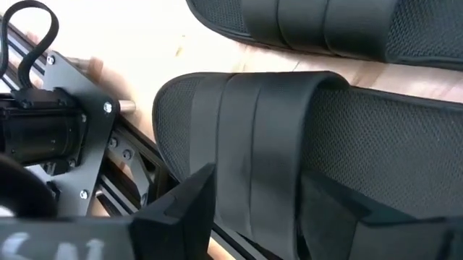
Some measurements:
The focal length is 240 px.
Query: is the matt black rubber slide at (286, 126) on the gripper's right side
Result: Yes.
